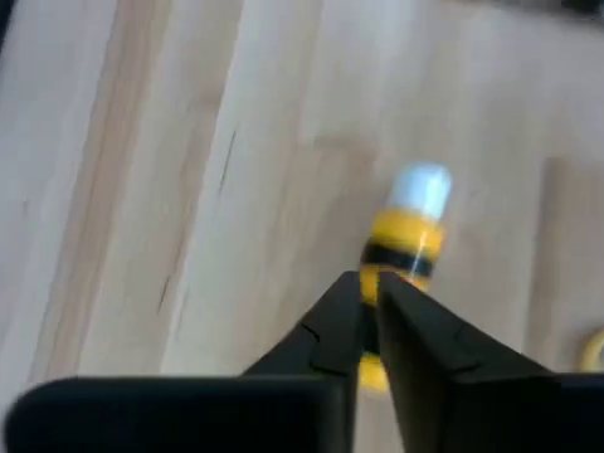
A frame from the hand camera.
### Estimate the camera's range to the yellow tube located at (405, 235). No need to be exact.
18 cm

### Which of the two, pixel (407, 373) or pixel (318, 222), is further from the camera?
pixel (318, 222)

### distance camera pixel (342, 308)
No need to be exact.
8 cm

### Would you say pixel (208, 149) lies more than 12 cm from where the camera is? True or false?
true

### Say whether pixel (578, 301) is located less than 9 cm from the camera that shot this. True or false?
false

